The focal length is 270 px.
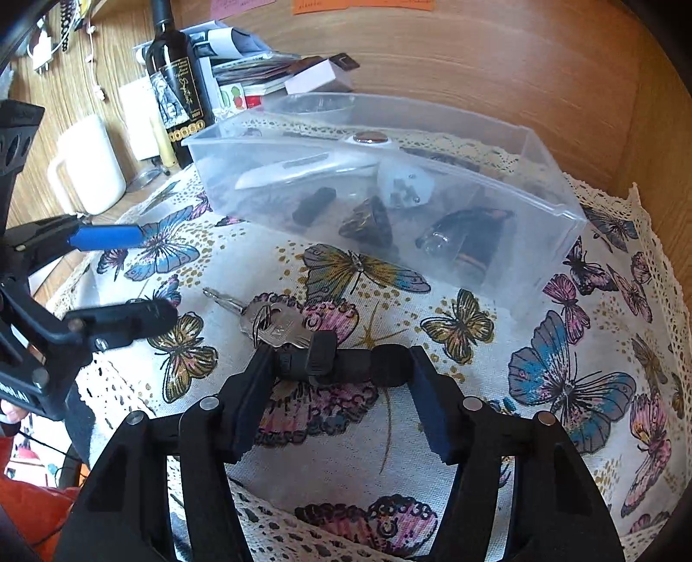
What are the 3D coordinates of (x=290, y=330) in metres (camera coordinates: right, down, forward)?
(-0.026, 0.022, 0.136)

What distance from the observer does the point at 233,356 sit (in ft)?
0.418

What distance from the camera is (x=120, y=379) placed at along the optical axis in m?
0.113

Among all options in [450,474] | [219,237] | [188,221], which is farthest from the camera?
[188,221]

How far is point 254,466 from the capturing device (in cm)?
9.1

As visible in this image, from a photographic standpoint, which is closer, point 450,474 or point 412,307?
point 450,474

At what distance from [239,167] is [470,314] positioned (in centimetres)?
17.0

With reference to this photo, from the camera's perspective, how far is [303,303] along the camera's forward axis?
0.487 feet

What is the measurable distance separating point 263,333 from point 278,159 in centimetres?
9.7

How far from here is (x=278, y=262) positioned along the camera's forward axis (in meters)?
0.167

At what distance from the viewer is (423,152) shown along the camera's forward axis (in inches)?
10.70

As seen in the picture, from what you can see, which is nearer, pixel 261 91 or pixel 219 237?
pixel 219 237

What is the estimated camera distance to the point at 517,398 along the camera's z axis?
0.103m

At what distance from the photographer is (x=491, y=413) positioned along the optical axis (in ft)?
0.223

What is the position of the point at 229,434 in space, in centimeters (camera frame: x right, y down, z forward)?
(-3.2, 4.3, 6.4)

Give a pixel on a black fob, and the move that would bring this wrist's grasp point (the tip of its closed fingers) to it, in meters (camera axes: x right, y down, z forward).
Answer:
(337, 361), offset (-0.002, -0.006, -0.023)

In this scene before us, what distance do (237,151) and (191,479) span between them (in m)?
0.166
